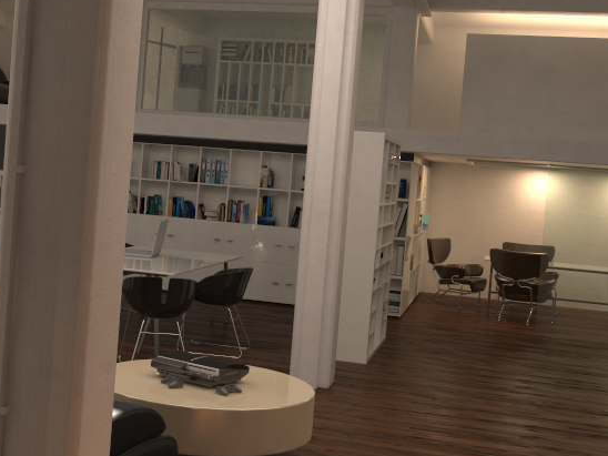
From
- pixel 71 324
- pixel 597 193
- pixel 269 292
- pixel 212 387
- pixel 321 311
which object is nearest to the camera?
pixel 71 324

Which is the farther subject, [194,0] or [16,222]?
[194,0]

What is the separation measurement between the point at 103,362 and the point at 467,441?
522cm

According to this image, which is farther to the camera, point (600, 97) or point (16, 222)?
point (600, 97)

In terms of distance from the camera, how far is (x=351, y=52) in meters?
9.89

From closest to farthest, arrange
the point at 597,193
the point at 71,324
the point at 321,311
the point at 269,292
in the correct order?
1. the point at 71,324
2. the point at 321,311
3. the point at 597,193
4. the point at 269,292

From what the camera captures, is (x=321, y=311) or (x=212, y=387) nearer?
(x=212, y=387)

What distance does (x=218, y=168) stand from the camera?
16.3 meters

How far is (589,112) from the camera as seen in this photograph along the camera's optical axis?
16.1 metres

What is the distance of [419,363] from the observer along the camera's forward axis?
12025mm

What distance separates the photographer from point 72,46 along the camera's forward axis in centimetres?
371

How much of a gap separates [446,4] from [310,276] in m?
7.56

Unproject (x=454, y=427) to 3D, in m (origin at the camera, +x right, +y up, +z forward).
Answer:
(1.32, -1.77, 8.97)

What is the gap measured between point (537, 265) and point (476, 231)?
3599mm

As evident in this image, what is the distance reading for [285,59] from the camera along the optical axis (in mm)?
16659

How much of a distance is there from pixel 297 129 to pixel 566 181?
4137mm

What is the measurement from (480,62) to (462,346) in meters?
5.23

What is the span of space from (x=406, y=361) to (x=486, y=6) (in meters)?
6.56

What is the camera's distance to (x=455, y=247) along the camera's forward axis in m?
20.0

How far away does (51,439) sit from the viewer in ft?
12.4

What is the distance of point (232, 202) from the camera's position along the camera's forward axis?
16.2m

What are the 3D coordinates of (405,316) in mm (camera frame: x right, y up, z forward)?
(1622, -1426, 16137)

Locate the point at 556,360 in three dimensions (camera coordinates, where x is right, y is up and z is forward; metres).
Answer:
(3.26, -1.71, 13.21)
